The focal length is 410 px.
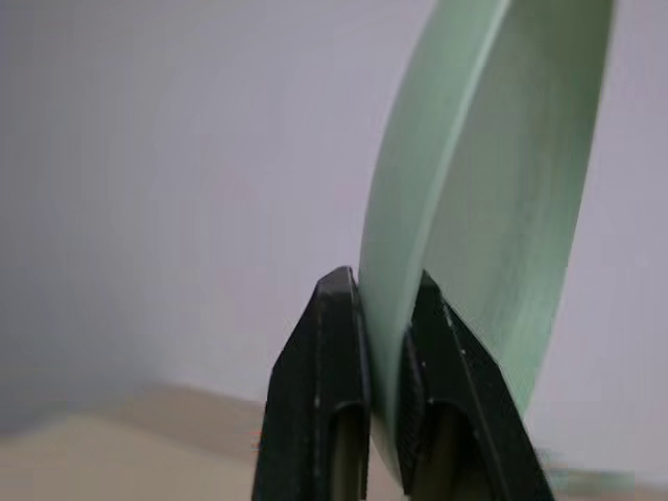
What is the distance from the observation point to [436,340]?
6.3 cm

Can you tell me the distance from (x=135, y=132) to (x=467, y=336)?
2.893 feet

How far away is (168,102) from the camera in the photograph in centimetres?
78.9

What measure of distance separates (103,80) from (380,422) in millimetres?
942

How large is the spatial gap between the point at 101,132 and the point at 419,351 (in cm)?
93.0

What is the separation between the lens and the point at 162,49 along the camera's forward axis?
0.78m

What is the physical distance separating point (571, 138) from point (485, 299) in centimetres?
7.9

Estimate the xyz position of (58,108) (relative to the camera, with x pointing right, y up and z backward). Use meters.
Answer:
(-0.552, 0.291, -0.835)

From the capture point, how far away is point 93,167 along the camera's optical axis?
837 mm

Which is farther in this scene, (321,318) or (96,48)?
(96,48)

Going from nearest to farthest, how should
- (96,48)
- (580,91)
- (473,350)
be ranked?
1. (473,350)
2. (580,91)
3. (96,48)

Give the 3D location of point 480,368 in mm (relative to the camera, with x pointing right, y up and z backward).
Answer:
(23, -18, -62)

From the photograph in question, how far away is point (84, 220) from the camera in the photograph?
859 millimetres

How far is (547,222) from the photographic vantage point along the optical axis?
0.19 m

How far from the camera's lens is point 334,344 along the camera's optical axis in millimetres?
63

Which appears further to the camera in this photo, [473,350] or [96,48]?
[96,48]

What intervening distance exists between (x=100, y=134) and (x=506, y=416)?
3.089 feet

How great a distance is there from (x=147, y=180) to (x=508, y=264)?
0.78m

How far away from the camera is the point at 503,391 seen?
0.201 feet

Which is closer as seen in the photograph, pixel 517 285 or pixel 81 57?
pixel 517 285

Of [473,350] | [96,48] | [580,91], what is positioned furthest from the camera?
[96,48]

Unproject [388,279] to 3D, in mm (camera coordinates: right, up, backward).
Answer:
(10, -5, -65)

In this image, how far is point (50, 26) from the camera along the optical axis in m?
0.81
